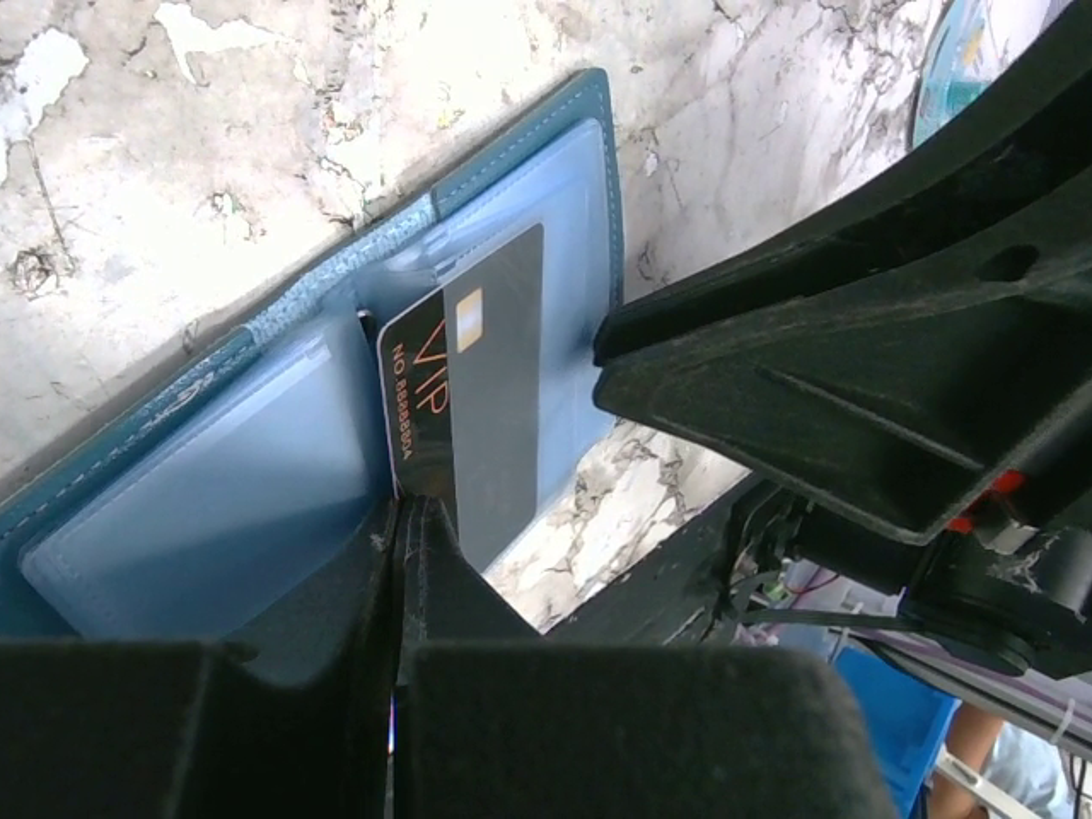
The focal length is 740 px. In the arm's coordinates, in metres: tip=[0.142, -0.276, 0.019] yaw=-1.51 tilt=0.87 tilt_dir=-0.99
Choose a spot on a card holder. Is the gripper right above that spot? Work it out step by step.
Card holder: at (82, 562)
Spot straight below the gripper: (359, 485)
Error right in the image ≈ -0.058 m
Error up in the image ≈ 0.017 m, ignoring height (the point only appears below the landing spot because of the viewpoint)
Image right, in the arm's axes = (cos(yaw), sin(yaw)) = (cos(-1.51), sin(-1.51)) = (0.061, -0.998)
Image up, in the arm's axes = (-sin(yaw), cos(yaw)) = (0.998, 0.061)
Move = error right × image right + error up × image up = -0.058 × (0.061, -0.998) + 0.017 × (0.998, 0.061) = (0.013, 0.059) m
New position = tip + move = (0.142, -0.276) + (0.013, 0.059) = (0.155, -0.217) m
Length of the move = √(0.013² + 0.059²) = 0.060 m
Lined up (within 0.02 m)? 0.060 ≥ 0.02, so no
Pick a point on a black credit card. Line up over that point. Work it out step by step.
Black credit card: at (459, 348)
Spot straight below the gripper: (359, 485)
Error right in the image ≈ 0.019 m
Error up in the image ≈ 0.029 m
Image right, in the arm's axes = (cos(yaw), sin(yaw)) = (cos(-1.51), sin(-1.51)) = (0.061, -0.998)
Image up, in the arm's axes = (-sin(yaw), cos(yaw)) = (0.998, 0.061)
Move = error right × image right + error up × image up = 0.019 × (0.061, -0.998) + 0.029 × (0.998, 0.061) = (0.030, -0.017) m
New position = tip + move = (0.142, -0.276) + (0.030, -0.017) = (0.172, -0.293) m
Length of the move = √(0.030² + (-0.017)²) = 0.034 m
Lined up before the move (within 0.02 m)? 0.034 ≥ 0.02, so no
